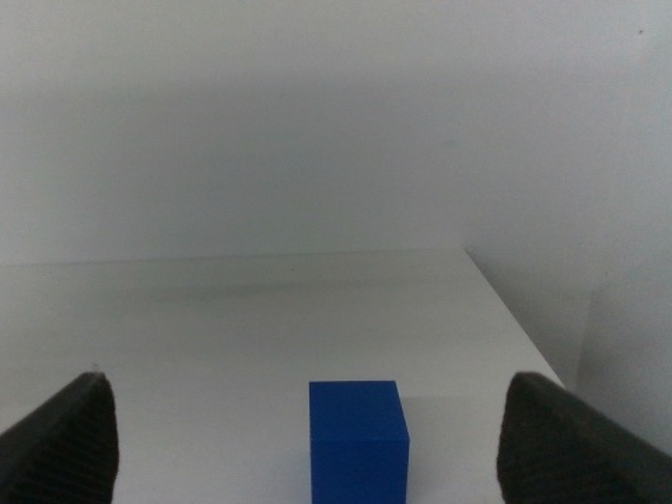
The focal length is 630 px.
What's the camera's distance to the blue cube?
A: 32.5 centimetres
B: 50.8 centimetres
A
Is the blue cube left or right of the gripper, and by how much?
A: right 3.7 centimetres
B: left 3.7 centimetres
A
